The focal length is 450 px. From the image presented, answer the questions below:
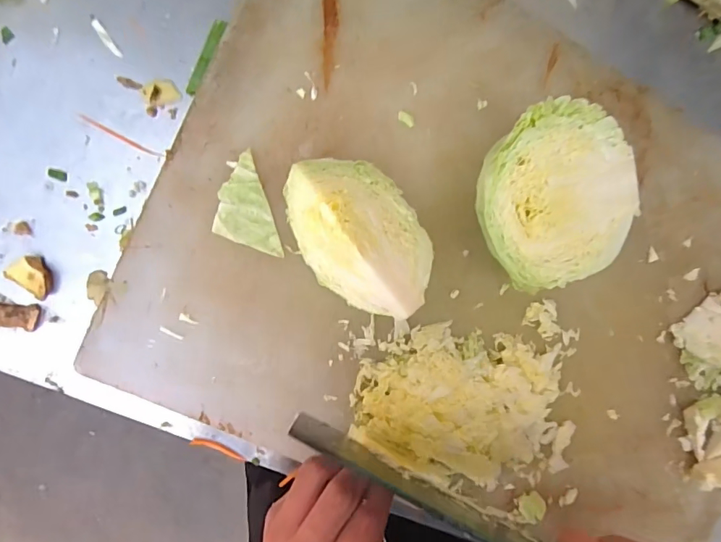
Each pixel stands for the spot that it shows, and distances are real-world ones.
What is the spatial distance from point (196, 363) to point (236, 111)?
18.5cm

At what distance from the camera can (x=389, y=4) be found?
32.1 cm

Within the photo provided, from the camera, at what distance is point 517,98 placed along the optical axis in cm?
33.9

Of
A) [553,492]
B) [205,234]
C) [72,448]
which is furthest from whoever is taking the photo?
[72,448]

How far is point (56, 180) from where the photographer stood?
0.32 meters

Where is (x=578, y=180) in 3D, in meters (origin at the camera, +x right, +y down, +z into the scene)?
(0.142, -0.059, 0.295)

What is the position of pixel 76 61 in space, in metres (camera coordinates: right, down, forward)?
(-0.194, -0.143, 0.309)

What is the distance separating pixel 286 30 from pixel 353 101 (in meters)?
0.07

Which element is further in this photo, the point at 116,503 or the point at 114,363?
the point at 116,503

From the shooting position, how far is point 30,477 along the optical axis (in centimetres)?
115.8

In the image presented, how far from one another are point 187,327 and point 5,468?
121.7 centimetres

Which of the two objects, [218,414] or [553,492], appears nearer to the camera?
[218,414]

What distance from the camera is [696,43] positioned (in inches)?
14.51

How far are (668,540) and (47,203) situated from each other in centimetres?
58.7

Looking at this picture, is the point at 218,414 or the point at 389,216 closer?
the point at 389,216

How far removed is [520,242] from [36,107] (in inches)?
13.45

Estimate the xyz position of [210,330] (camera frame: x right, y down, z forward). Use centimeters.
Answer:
(-11.2, 4.5, 33.7)

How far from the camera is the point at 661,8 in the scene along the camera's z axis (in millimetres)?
363

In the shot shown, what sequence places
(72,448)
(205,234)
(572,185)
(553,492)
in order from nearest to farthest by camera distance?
1. (572,185)
2. (205,234)
3. (553,492)
4. (72,448)

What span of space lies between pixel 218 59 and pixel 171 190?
0.10 meters

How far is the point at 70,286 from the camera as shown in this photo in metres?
0.33

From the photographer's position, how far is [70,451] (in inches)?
45.49

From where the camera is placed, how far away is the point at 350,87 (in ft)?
1.06
